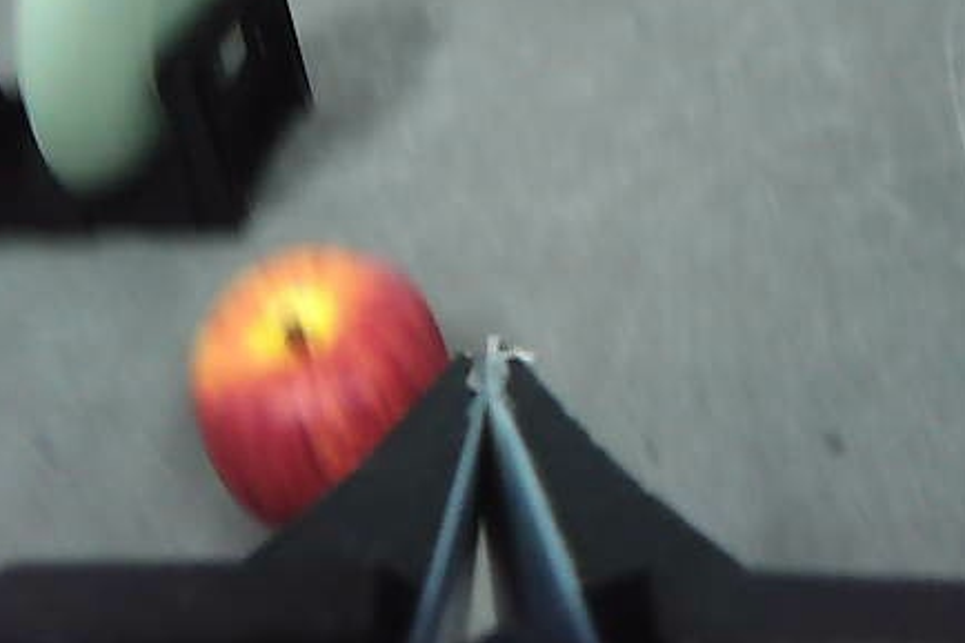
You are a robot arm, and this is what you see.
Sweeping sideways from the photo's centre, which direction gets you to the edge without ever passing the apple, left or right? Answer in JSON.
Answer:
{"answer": "right"}
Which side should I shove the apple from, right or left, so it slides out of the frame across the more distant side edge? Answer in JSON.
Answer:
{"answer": "left"}
